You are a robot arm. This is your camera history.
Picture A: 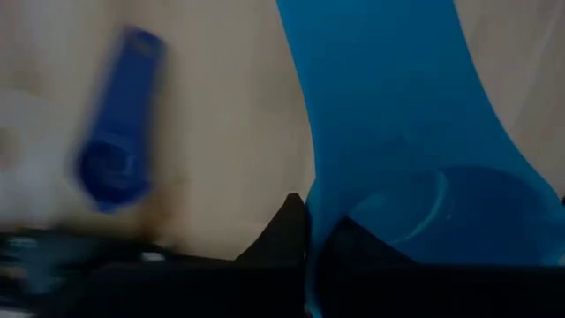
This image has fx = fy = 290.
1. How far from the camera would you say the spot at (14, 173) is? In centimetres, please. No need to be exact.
23 cm
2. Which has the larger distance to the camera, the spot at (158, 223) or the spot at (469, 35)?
the spot at (158, 223)
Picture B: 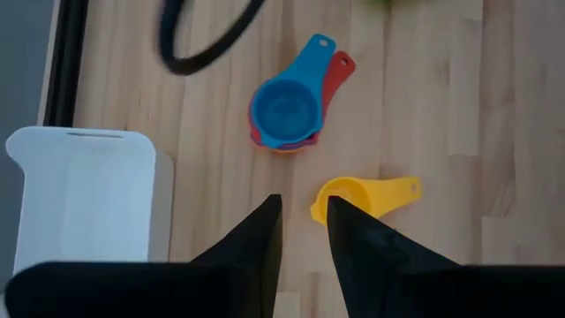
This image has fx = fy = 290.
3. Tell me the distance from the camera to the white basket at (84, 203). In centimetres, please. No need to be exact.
34 cm
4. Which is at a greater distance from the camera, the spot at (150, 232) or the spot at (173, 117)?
the spot at (173, 117)
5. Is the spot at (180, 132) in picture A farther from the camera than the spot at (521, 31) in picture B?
no
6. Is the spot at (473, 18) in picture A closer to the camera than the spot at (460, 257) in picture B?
yes
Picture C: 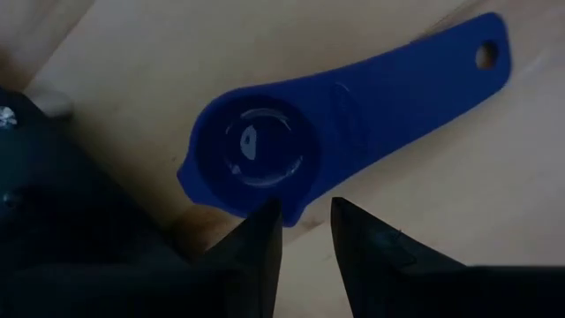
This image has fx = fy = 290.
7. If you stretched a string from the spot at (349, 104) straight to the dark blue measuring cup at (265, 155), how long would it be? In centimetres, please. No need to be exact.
4 cm
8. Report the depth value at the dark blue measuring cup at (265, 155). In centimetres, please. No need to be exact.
12 cm
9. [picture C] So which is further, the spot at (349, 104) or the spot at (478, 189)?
the spot at (478, 189)
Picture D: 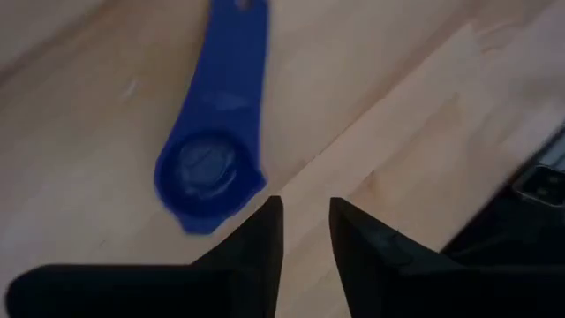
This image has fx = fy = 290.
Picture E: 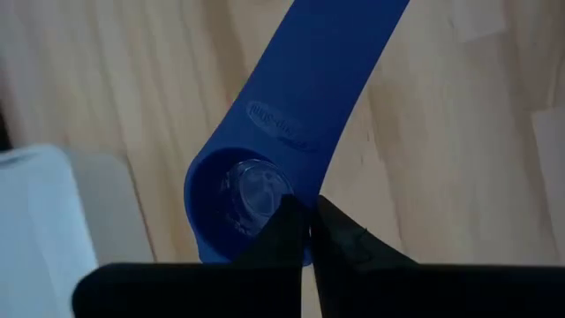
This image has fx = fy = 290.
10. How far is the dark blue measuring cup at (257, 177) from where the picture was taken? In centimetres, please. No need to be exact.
12 cm
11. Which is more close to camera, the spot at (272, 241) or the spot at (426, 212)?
the spot at (272, 241)
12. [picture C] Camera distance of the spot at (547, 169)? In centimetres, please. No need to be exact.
12 cm
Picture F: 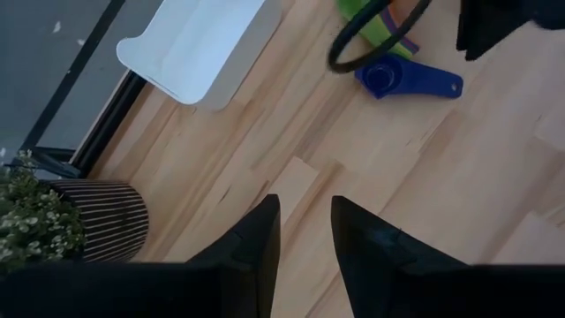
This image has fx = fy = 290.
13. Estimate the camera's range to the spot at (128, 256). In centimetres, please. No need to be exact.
40 cm
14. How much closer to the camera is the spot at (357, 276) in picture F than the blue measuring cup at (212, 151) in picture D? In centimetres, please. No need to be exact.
8 cm
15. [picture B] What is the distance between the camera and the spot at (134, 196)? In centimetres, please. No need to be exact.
34 cm
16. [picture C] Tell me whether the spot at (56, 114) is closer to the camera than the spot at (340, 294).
yes
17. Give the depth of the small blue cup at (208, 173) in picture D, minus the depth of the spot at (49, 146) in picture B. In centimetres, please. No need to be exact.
-12 cm
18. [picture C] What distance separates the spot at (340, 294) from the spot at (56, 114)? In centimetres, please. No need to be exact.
17 cm
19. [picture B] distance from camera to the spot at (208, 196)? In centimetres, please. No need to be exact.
35 cm
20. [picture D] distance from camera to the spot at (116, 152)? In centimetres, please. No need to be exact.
14 cm
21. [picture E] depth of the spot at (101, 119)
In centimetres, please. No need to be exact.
30 cm
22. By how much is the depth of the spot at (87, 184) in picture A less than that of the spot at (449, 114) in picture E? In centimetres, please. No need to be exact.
6 cm
